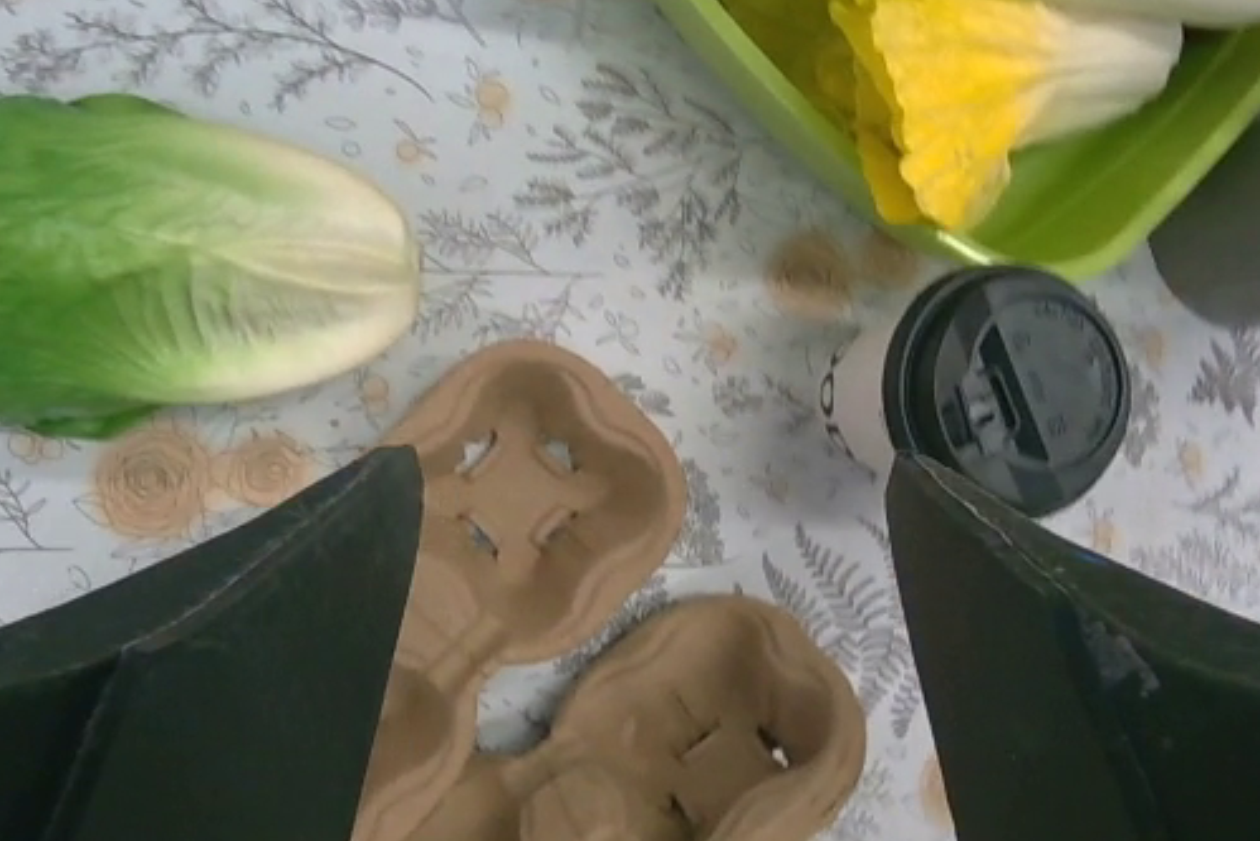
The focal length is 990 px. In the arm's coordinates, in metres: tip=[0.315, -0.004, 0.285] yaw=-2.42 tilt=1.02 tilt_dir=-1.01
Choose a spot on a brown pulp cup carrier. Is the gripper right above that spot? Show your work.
Brown pulp cup carrier: at (708, 743)
Spot straight below the gripper: (499, 473)
Error right in the picture ≈ 0.083 m
Error up in the picture ≈ -0.107 m
Picture right, in the arm's axes = (cos(yaw), sin(yaw)) = (cos(-2.42), sin(-2.42)) = (-0.751, -0.661)
Picture up, in the arm's axes = (-sin(yaw), cos(yaw)) = (0.661, -0.751)
Move = error right × picture right + error up × picture up = 0.083 × (-0.751, -0.661) + (-0.107) × (0.661, -0.751) = (-0.133, 0.025) m
Goal = tip + move = (0.315, -0.004) + (-0.133, 0.025) = (0.182, 0.021) m
Distance to move = √((-0.133)² + 0.025²) = 0.135 m
Lined up (within 0.02 m)? 0.135 ≥ 0.02, so no
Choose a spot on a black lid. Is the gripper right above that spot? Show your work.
Black lid: at (1003, 369)
Spot straight below the gripper: (499, 473)
Error right in the picture ≈ 0.156 m
Error up in the picture ≈ 0.035 m
Picture right, in the arm's axes = (cos(yaw), sin(yaw)) = (cos(-2.42), sin(-2.42)) = (-0.751, -0.661)
Picture up, in the arm's axes = (-sin(yaw), cos(yaw)) = (0.661, -0.751)
Move = error right × picture right + error up × picture up = 0.156 × (-0.751, -0.661) + 0.035 × (0.661, -0.751) = (-0.094, -0.129) m
Goal = tip + move = (0.315, -0.004) + (-0.094, -0.129) = (0.221, -0.133) m
Distance to move = √((-0.094)² + (-0.129)²) = 0.160 m
Lined up (within 0.02 m)? 0.160 ≥ 0.02, so no
